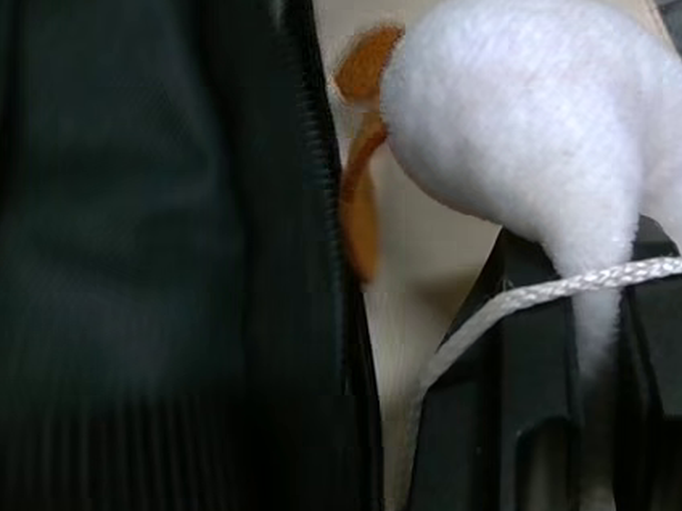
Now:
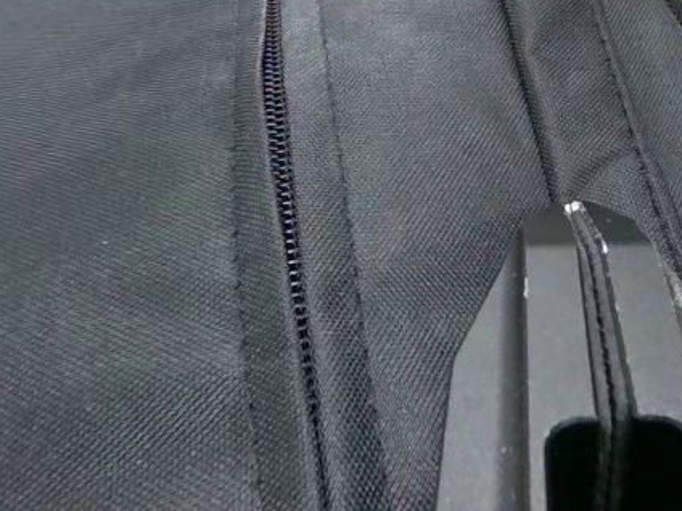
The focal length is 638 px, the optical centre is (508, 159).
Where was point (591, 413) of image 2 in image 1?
moved
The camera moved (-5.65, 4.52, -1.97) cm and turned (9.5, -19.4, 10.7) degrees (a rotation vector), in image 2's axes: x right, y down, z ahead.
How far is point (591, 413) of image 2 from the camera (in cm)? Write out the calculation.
Match in image 1: it moved, so can't triangulate
Depth ≈ 5.9 cm
